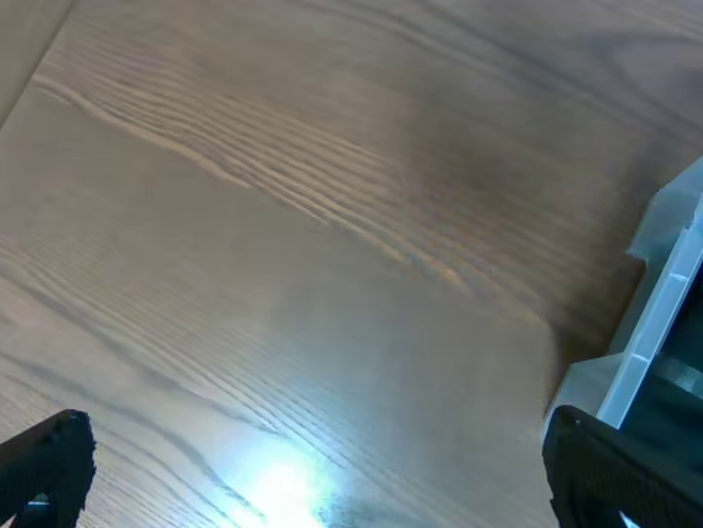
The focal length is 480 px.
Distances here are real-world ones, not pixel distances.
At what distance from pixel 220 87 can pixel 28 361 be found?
32.9 centimetres

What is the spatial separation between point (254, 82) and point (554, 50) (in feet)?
0.93

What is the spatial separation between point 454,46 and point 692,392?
0.34 meters

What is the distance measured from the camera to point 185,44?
47.7cm

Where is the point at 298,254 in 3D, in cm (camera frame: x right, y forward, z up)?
(-5.0, 43.3, 0.9)

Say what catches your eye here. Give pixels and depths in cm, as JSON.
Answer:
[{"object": "container", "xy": [702, 233], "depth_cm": 28.5}]

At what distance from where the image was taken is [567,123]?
0.44 m

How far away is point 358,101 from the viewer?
1.490 feet

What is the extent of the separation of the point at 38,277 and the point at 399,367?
36.1cm

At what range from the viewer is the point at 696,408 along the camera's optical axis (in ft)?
1.08

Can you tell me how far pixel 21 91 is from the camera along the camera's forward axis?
48.1 centimetres

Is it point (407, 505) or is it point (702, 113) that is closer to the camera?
point (407, 505)

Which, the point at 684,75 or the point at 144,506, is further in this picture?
the point at 684,75

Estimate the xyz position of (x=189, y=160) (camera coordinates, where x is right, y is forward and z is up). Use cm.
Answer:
(-16.0, 45.5, 10.2)

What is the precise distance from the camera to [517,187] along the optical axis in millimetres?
432

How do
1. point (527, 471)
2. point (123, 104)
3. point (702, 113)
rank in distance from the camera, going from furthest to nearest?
point (123, 104)
point (702, 113)
point (527, 471)

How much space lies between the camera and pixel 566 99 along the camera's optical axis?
0.44 meters

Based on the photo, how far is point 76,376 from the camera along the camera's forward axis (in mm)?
427
